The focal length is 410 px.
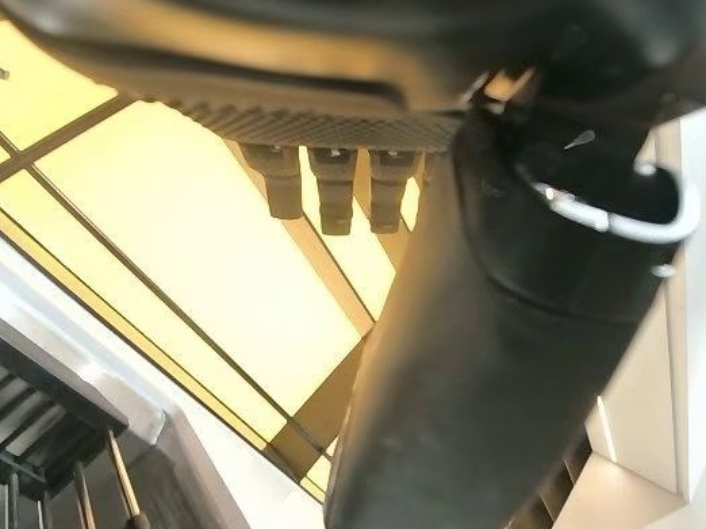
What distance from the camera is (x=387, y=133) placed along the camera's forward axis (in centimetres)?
6.9

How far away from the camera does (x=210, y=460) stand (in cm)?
43.8

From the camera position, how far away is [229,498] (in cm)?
39.6

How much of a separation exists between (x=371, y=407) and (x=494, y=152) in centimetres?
4.8

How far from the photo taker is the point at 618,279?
0.047 m

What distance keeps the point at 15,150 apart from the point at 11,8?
555 mm

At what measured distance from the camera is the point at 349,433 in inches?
3.22

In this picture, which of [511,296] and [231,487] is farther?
[231,487]

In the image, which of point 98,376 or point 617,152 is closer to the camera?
point 617,152

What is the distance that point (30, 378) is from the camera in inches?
15.65

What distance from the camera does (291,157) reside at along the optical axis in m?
0.120

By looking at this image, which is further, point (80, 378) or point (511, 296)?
point (80, 378)

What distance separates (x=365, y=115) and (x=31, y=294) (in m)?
0.474

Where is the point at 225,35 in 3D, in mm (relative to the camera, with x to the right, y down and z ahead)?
(-14, -26, 48)

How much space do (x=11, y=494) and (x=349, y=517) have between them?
426 millimetres

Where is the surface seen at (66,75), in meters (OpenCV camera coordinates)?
(-0.325, -0.216, 0.499)

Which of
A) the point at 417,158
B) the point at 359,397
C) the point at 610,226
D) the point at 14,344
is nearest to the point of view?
the point at 610,226

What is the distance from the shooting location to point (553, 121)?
0.160ft

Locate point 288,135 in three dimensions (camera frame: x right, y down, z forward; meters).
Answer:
(-0.012, -0.023, 0.077)

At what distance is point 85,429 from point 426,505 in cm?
46.2

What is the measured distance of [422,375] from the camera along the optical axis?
62mm

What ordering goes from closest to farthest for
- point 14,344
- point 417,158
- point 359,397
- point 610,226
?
1. point 610,226
2. point 359,397
3. point 417,158
4. point 14,344

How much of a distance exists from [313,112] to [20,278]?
0.464 metres
